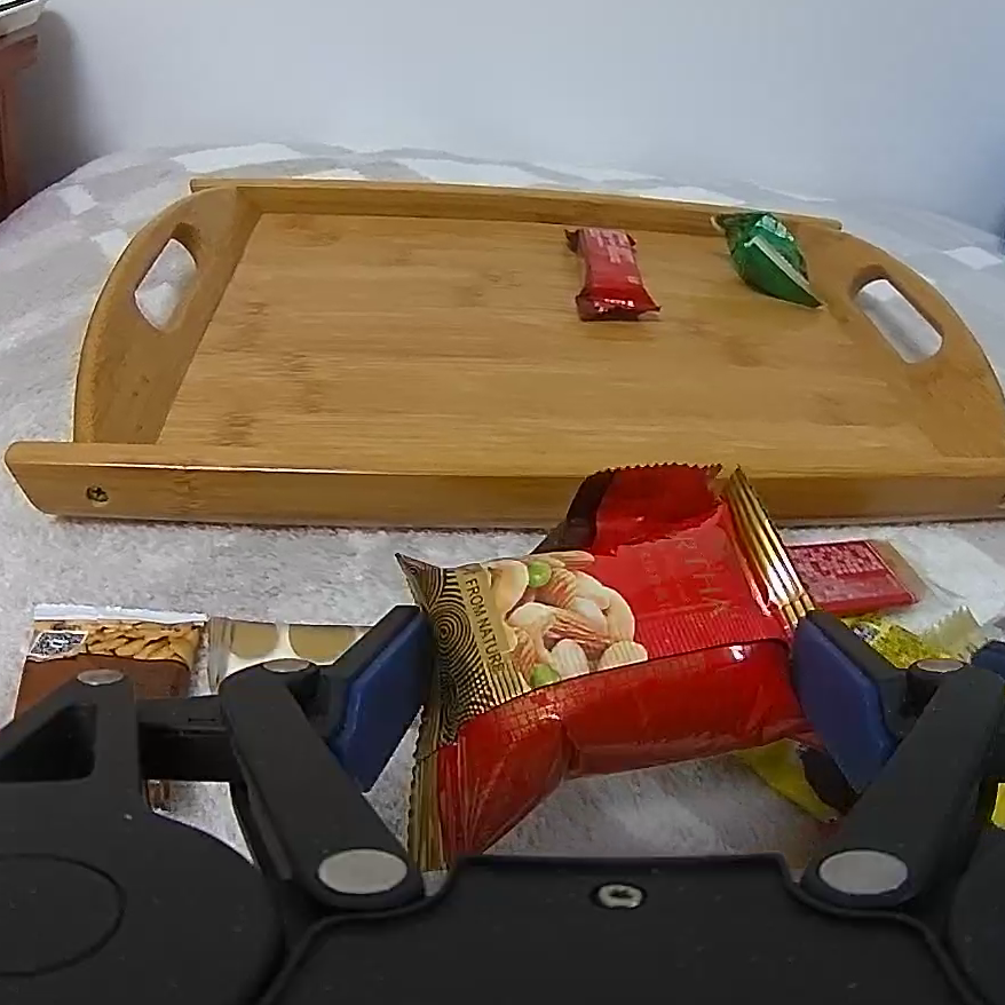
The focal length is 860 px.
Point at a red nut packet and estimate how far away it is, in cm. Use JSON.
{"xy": [623, 671], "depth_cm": 13.2}
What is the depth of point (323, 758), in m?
0.076
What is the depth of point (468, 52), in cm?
63.7
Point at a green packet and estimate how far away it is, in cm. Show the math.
Position in the image: (772, 259)
Edge pixels: (748, 210), (784, 301)
Apparent size = sqrt((784 - 748)^2 + (301 - 210)^2) = 98 px
True size ≈ 5.0 cm
Distance = focal length * true size / apparent size = 860 * 5.0 / 98 = 43.9 cm
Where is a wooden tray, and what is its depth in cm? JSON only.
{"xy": [394, 362], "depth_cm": 32.7}
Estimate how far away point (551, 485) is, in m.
0.257
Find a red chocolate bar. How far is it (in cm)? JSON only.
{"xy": [617, 276], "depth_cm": 38.2}
